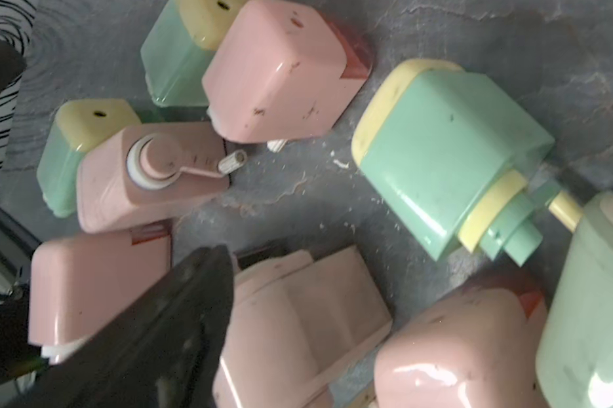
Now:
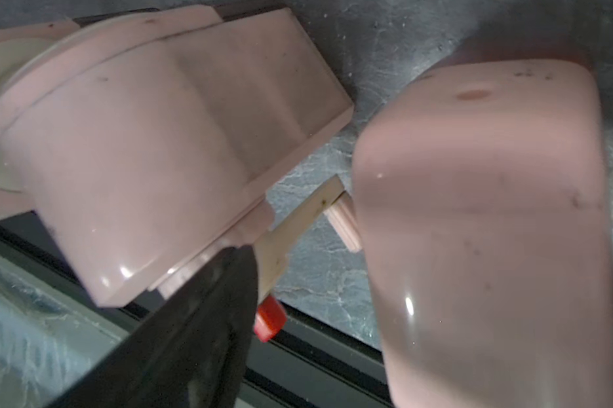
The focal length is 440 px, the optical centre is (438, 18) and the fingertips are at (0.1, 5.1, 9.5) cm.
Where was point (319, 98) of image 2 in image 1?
[368, 315]
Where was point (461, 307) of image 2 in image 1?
out of view
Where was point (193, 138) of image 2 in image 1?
[291, 343]
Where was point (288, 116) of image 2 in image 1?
[345, 328]
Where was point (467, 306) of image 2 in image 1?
out of view
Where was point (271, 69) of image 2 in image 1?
[339, 293]
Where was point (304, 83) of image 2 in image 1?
[358, 303]
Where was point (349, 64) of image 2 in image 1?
[391, 287]
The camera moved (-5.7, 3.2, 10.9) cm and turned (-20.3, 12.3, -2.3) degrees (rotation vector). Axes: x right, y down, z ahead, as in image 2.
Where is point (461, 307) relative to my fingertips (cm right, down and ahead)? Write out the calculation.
Same point in image 1: out of view, so can't triangulate
Estimated depth ≈ 8.4 cm
Right of the camera ≈ 0.4 cm
Down from the camera ≈ 5.2 cm
Offset = (right, down, depth) - fingertips = (0.4, 5.2, 8.4) - (0.1, 5.1, 9.5) = (0.3, 0.1, -1.1) cm
Between the fingers? yes
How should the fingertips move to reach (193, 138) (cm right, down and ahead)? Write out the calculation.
Same point in image 1: (291, 343)
Lens distortion: small, but non-square pixels can throw off triangulation
Estimated depth ≈ 11.5 cm
Right of the camera ≈ -6.4 cm
Down from the camera ≈ 2.9 cm
Offset = (right, down, depth) - fingertips = (-6.4, 2.9, 11.5) - (0.1, 5.1, 9.5) = (-6.5, -2.2, 2.0) cm
Between the fingers? no
